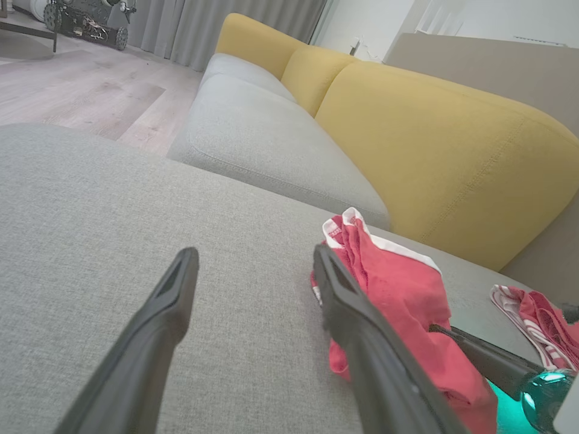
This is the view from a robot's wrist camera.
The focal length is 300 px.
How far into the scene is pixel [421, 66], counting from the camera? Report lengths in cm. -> It's 149.3 cm away.
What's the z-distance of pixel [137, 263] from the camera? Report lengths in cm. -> 22.5 cm from the camera.
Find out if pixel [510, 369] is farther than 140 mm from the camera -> Yes.
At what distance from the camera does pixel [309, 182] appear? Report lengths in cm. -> It's roughly 68.1 cm from the lens.
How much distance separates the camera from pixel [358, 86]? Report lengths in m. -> Pixel [358, 86] sits about 1.277 m away.
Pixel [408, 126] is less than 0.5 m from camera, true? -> No.
